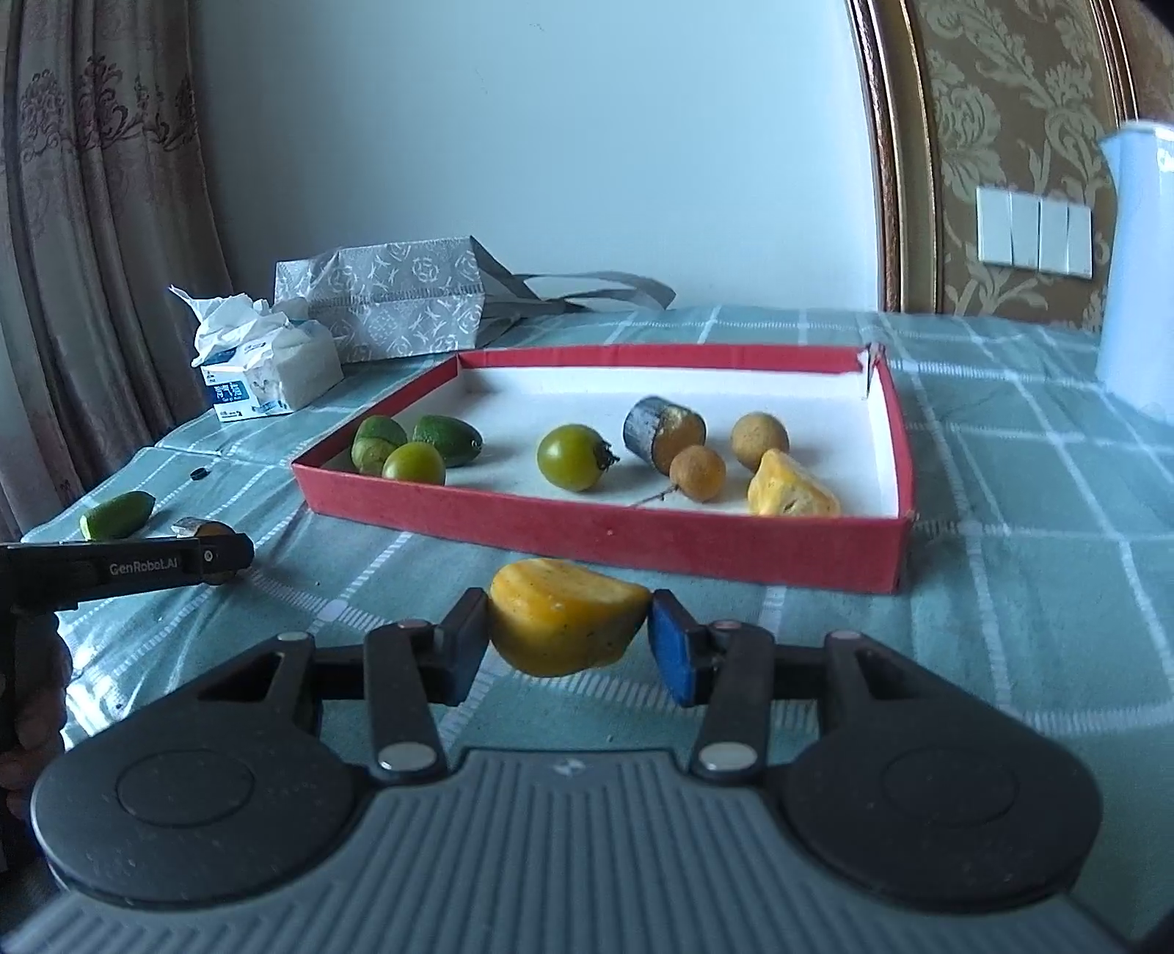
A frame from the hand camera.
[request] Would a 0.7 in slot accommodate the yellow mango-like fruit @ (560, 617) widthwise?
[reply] No
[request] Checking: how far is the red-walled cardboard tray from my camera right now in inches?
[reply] 12.4
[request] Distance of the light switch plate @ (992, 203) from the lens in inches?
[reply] 16.9
